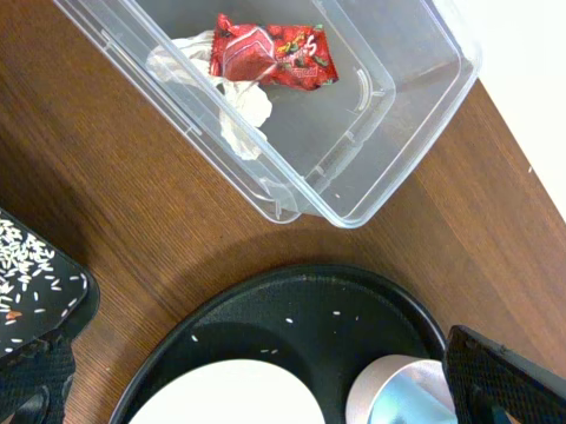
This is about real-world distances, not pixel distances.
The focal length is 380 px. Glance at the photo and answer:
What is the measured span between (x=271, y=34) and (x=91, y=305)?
255 mm

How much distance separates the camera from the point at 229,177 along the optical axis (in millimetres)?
324

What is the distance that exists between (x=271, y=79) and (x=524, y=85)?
0.291 m

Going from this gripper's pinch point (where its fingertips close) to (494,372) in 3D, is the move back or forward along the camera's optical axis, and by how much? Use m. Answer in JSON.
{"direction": "back", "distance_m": 0.017}

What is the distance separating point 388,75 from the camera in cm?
37.5

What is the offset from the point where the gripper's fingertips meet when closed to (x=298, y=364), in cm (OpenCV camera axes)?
(2.0, 10.6, 25.6)

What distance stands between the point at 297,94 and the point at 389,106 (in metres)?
0.092

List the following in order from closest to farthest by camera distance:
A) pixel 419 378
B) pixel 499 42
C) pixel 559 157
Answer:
pixel 419 378, pixel 499 42, pixel 559 157

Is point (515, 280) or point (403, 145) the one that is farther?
point (515, 280)

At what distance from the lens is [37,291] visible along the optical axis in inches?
10.21

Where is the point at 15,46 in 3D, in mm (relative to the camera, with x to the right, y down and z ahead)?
(-188, -117, 257)

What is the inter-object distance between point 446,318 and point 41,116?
0.434 metres

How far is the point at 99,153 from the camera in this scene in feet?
0.923

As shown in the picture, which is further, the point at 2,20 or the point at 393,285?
the point at 393,285

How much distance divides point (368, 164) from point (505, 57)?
236 mm

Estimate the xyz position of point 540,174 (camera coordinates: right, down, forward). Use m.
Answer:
(0.320, -0.046, 0.490)

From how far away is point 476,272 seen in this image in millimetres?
451

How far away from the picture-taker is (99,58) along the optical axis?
281 mm

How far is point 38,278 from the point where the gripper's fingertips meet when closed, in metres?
0.235

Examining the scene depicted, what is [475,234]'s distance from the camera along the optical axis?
450 mm

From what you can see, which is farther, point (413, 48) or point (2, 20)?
point (413, 48)

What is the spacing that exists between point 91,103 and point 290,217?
0.613 ft

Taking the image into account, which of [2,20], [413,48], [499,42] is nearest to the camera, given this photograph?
[2,20]

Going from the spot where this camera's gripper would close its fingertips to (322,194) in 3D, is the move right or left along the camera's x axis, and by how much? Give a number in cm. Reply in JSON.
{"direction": "right", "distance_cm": 3.9}

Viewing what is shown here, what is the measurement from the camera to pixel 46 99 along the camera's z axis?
0.872 feet

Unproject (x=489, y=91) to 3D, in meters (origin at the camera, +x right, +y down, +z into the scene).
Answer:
(0.239, -0.140, 0.455)

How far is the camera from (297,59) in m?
0.333
